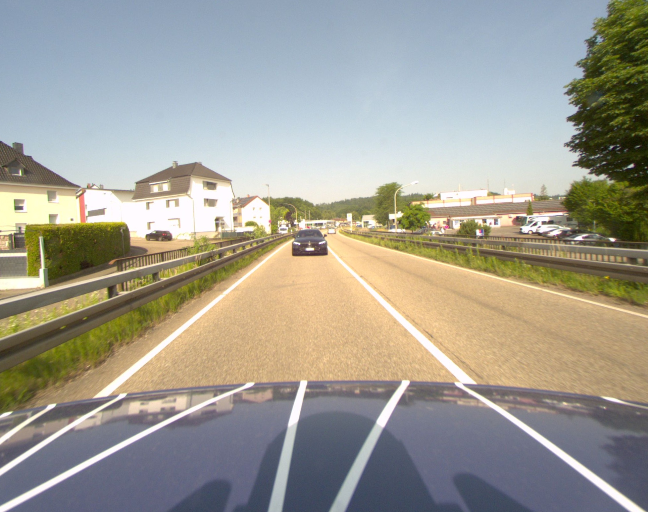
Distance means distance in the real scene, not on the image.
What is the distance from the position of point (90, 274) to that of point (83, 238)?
2.49 m

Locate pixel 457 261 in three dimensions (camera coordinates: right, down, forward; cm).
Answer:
(496, 16, 1179)

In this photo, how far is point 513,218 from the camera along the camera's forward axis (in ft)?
262

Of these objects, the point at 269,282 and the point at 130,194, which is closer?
the point at 269,282

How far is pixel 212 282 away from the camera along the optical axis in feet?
27.6

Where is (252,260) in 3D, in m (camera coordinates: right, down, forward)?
(-3.42, 0.18, 13.98)

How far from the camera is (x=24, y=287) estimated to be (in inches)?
630

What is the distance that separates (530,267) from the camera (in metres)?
8.29

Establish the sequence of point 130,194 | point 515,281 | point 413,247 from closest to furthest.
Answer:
point 515,281 < point 413,247 < point 130,194

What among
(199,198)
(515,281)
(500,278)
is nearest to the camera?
(515,281)

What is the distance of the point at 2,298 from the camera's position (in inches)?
568

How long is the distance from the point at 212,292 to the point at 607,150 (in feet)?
50.6

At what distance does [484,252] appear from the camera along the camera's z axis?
35.5ft

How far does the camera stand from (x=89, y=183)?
6832 cm

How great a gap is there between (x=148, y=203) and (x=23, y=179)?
700 inches

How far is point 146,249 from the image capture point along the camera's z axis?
3270 centimetres

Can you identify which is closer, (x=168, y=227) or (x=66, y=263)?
(x=66, y=263)

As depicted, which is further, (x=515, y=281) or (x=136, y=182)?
(x=136, y=182)

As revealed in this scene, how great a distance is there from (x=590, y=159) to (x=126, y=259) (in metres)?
31.8

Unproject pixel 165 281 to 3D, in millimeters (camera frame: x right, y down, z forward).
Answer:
(-3880, 606, 7176)

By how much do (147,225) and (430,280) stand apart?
1968 inches

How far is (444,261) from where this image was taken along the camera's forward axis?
510 inches

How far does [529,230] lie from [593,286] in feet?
173
